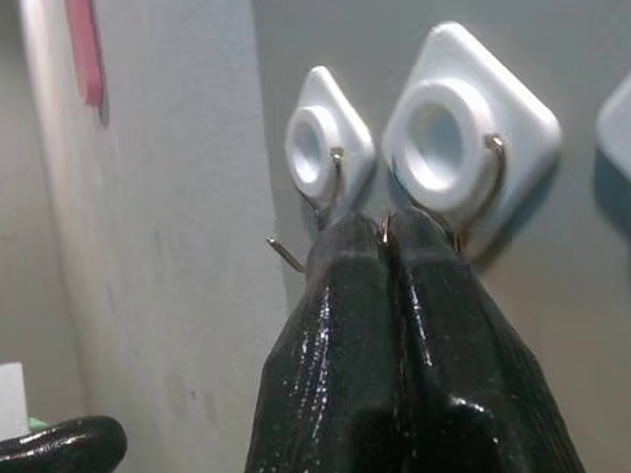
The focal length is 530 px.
In this image, which is closer: pixel (318,54) or the hook located at (455,147)?
=> hook located at (455,147)
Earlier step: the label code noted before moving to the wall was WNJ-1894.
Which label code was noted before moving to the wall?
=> The label code noted was WNJ-1894.
Tell which is farther away: pixel (91,32) or pixel (173,18).
=> pixel (91,32)
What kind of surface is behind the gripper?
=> A plain greyish wall or panel
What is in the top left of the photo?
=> It is a narrow pink object with a rounded end.
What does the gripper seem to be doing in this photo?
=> It seems to be handling something at the metal hooks, perhaps hanging it up or taking it off.
